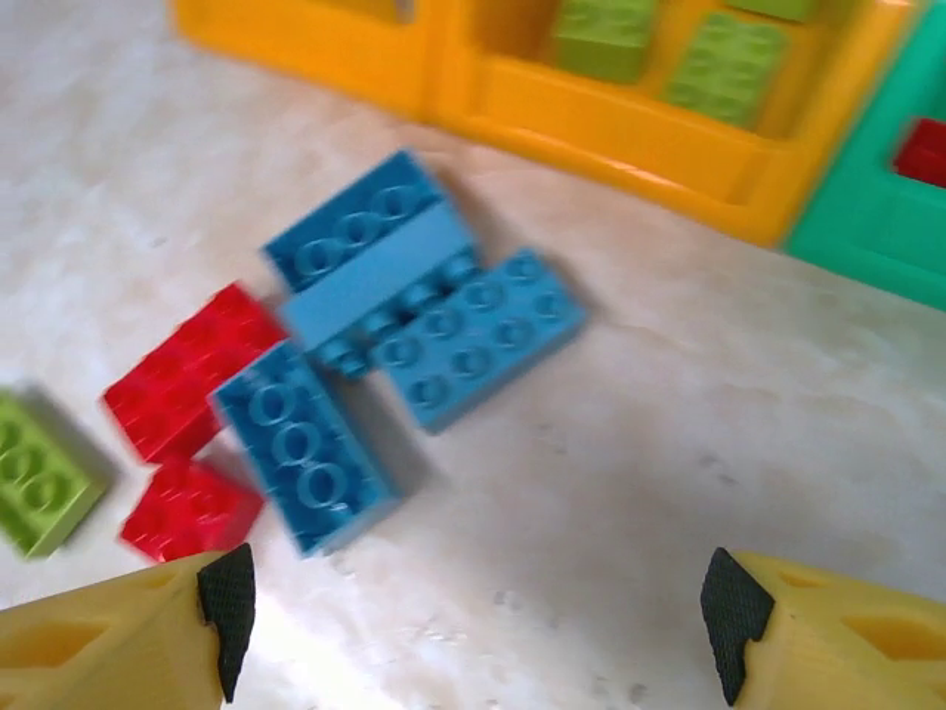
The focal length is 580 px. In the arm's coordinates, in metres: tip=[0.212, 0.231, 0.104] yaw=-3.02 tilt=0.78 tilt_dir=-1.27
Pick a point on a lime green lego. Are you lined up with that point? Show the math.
Lime green lego: at (725, 77)
Where the gripper would land, going straight down: (526, 565)
Error right in the picture: about 0.077 m
Error up in the picture: about 0.162 m
Picture right, in the arm's axes = (cos(yaw), sin(yaw)) = (cos(-3.02), sin(-3.02)) = (-0.993, -0.121)
Picture up, in the arm's axes = (-sin(yaw), cos(yaw)) = (0.121, -0.993)
Move = error right * picture right + error up * picture up = 0.077 * (-0.993, -0.121) + 0.162 * (0.121, -0.993) = (-0.057, -0.170) m
New position = tip + move = (0.212, 0.231) + (-0.057, -0.170) = (0.155, 0.061) m
Distance to move = sqrt((-0.057)^2 + (-0.170)^2) = 0.179 m
Lined up (within 0.02 m)? 0.179 >= 0.02, so no
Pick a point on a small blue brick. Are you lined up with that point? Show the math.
Small blue brick: at (513, 314)
Where the gripper would land, going straight down: (526, 565)
Error right in the picture: about 0.000 m
Error up in the picture: about 0.077 m
Picture right, in the arm's axes = (cos(yaw), sin(yaw)) = (cos(-3.02), sin(-3.02)) = (-0.993, -0.121)
Picture up, in the arm's axes = (-sin(yaw), cos(yaw)) = (0.121, -0.993)
Move = error right * picture right + error up * picture up = 0.000 * (-0.993, -0.121) + 0.077 * (0.121, -0.993) = (0.009, -0.076) m
New position = tip + move = (0.212, 0.231) + (0.009, -0.076) = (0.221, 0.155) m
Distance to move = sqrt(0.009^2 + (-0.076)^2) = 0.077 m
Lined up (within 0.02 m)? 0.077 >= 0.02, so no
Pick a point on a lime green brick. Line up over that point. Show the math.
Lime green brick: at (602, 36)
Where the gripper would land, going straight down: (526, 565)
Error right in the picture: about 0.036 m
Error up in the picture: about 0.179 m
Picture right, in the arm's axes = (cos(yaw), sin(yaw)) = (cos(-3.02), sin(-3.02)) = (-0.993, -0.121)
Picture up, in the arm's axes = (-sin(yaw), cos(yaw)) = (0.121, -0.993)
Move = error right * picture right + error up * picture up = 0.036 * (-0.993, -0.121) + 0.179 * (0.121, -0.993) = (-0.014, -0.182) m
New position = tip + move = (0.212, 0.231) + (-0.014, -0.182) = (0.198, 0.049) m
Distance to move = sqrt((-0.014)^2 + (-0.182)^2) = 0.183 m
Already lined up (within 0.02 m)? 0.183 >= 0.02, so no
